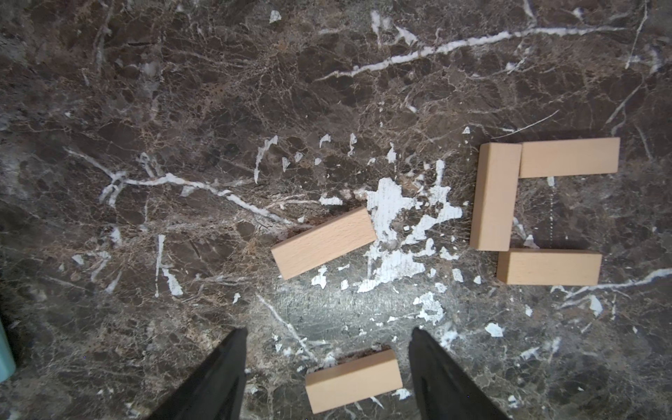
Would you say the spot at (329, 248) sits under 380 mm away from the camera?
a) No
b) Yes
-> b
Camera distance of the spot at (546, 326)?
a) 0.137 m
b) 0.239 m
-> b
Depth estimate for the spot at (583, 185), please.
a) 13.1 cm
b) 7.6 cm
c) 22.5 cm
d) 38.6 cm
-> c
